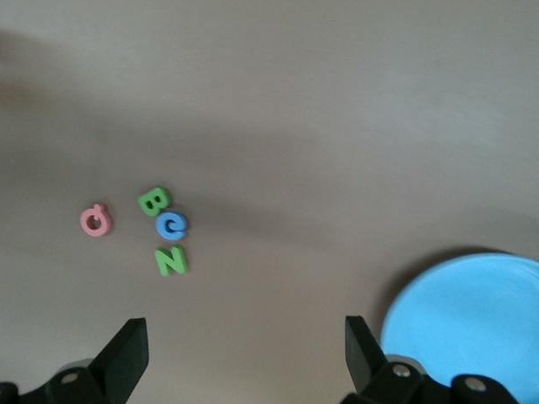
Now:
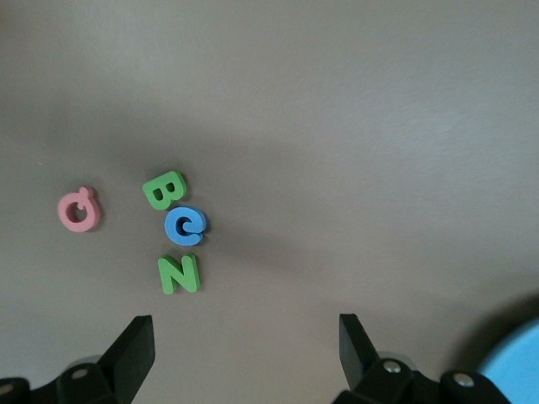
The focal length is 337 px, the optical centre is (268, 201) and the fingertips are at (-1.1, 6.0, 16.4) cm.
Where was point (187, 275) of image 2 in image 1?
[177, 261]
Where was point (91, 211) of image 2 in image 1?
[104, 220]
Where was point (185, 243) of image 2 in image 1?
[172, 238]
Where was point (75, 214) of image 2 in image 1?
[93, 224]
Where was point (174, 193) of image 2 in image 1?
[160, 203]
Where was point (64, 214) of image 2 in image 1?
[85, 224]
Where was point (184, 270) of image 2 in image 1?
[174, 258]
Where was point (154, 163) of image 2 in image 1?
[145, 181]
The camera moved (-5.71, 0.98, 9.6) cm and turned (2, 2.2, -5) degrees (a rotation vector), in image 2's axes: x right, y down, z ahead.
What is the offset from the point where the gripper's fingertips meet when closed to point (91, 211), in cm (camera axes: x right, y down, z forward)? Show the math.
Match in image 1: (104, 220)
Lens distortion: small
With the camera's turn undone = (104, 220) rotated by (-2, -2.2, 5) degrees = (86, 217)
Parallax in y = 217 − 211 = 6 px, too small to triangulate
Depth by eye ≈ 27.1 cm
Right of the camera ≈ -14.4 cm
Down from the camera ≈ 0.8 cm
From the fingertips = (right, down, depth) − fingertips = (-14.4, 0.8, 27.1) − (-1.1, 6.0, 16.4) = (-13.3, -5.2, 10.7) cm
Between the fingers? no
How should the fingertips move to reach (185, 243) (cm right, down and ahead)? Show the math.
Match in image 1: (172, 238)
Lens distortion: small
With the camera's turn undone = (172, 238) rotated by (-2, -2.2, 5) degrees = (154, 241)
Parallax in x = 154 − 185 = -31 px
Pixels from centre = 154 − 268 = -114 px
Depth = (focal length × move right − pixels from centre × move ahead) ÷ parallax = (337 × (-5.71) − (-114) × 9.6) ÷ (-31) = (-1924.27 − (-1094.4)) ÷ (-31) = -829.87 ÷ (-31) = 26.8 cm
Right of the camera = (x − centre x) × depth ÷ focal length = (185 − 268) × 26.8 ÷ 337 = -6.6 cm
Down from the camera = (y − centre y) × depth ÷ focal length = (243 − 201) × 26.8 ÷ 337 = 3.3 cm
From the fingertips = (right, down, depth) − fingertips = (-6.6, 3.3, 26.8) − (-1.1, 6.0, 16.4) = (-5.5, -2.7, 10.4) cm
Between the fingers? no
